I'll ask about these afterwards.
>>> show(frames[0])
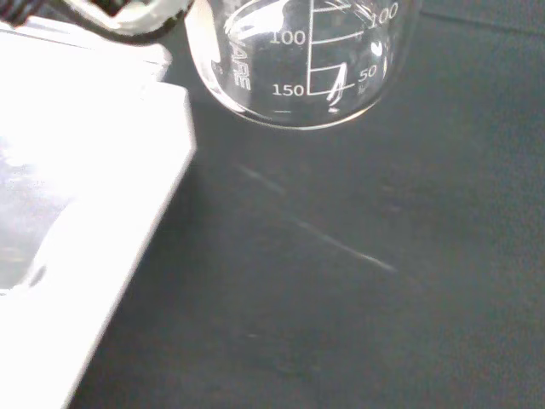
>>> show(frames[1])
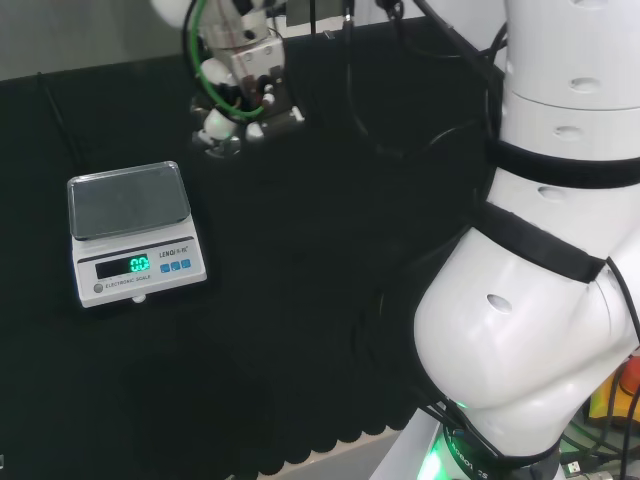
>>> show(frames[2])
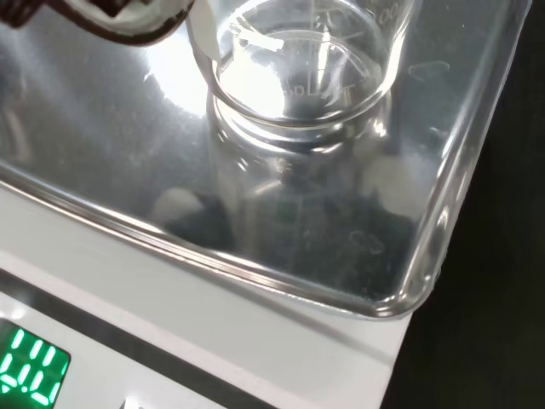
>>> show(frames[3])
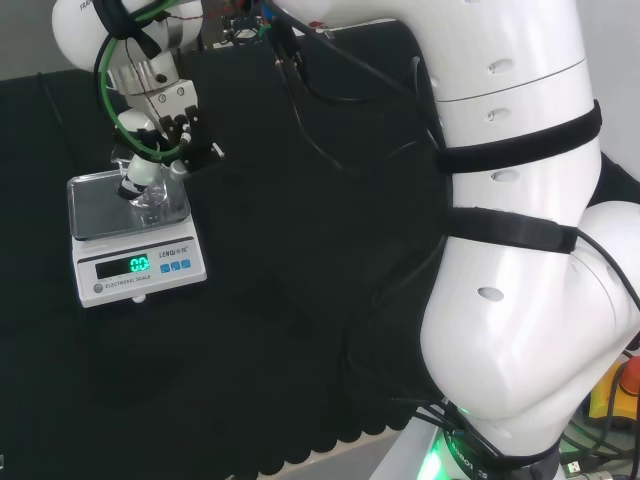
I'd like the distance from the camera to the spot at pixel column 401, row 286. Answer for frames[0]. That's 28.3 centimeters.
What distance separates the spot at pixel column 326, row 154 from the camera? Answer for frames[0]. Estimated at 34.0 centimeters.
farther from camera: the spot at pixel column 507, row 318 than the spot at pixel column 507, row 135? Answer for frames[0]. No
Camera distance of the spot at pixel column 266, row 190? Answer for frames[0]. Estimated at 32.0 centimeters.
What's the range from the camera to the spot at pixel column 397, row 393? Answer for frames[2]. Looks like 18.4 centimeters.
